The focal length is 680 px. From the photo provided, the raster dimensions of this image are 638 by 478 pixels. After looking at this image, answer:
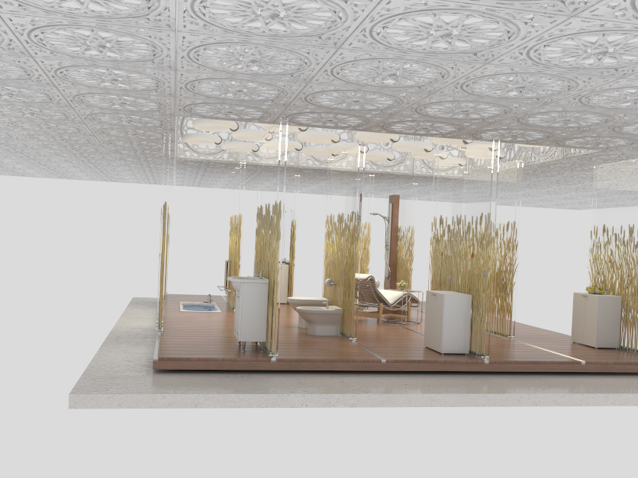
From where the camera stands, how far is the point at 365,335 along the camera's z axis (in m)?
9.57

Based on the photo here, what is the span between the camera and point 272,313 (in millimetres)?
7313

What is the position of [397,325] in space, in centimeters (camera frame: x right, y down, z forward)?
(126, 140, 1085)

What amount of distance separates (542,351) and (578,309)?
1.34 meters

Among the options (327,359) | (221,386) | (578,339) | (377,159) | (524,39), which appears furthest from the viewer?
(377,159)

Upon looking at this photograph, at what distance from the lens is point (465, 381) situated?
738cm

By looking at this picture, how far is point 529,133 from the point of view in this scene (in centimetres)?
871

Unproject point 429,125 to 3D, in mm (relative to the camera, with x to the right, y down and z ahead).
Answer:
(1377, -1418, 8500)

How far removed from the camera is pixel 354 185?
9015mm

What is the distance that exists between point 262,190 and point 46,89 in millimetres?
2733

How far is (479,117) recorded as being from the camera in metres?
7.80

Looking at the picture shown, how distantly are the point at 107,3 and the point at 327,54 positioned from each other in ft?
5.75

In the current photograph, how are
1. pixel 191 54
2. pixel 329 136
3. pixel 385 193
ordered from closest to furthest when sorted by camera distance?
pixel 191 54
pixel 329 136
pixel 385 193

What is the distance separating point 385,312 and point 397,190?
4233 mm

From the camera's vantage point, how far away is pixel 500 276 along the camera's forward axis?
10182 millimetres

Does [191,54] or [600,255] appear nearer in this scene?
[191,54]

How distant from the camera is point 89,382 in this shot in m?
6.47

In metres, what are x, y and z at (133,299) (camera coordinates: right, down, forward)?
(-4.11, 1.34, 14.96)

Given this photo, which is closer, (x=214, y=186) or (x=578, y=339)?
(x=578, y=339)

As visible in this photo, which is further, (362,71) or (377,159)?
(377,159)

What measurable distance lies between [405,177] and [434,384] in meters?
8.27

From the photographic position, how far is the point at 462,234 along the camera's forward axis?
859 centimetres

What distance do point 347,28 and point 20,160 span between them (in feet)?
40.1
